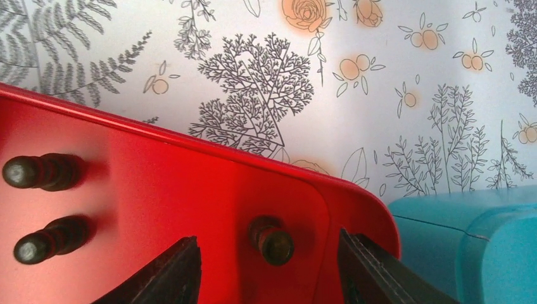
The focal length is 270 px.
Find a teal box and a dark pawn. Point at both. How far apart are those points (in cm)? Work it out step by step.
Teal box: pixel (468, 231), depth ~ 10.1 cm
Dark pawn: pixel (54, 240), depth ~ 10.3 cm
Offset across the image ~ 15.7 cm
Depth offset = 10.3 - 10.1 = 0.2 cm
Straight-line distance = sqrt(offset across the image**2 + depth offset**2) = sqrt(15.7**2 + 0.2**2) = 15.7 cm
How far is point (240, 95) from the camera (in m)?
0.140
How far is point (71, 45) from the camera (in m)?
0.125
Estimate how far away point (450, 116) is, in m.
0.167
